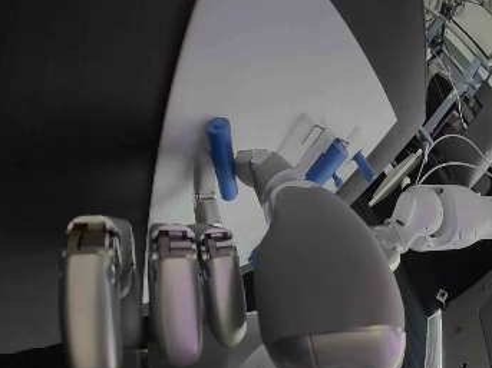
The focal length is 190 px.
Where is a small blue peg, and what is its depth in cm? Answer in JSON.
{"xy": [220, 155], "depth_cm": 11.9}
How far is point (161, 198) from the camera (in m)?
0.136
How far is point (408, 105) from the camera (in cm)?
28.4
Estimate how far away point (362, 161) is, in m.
0.265
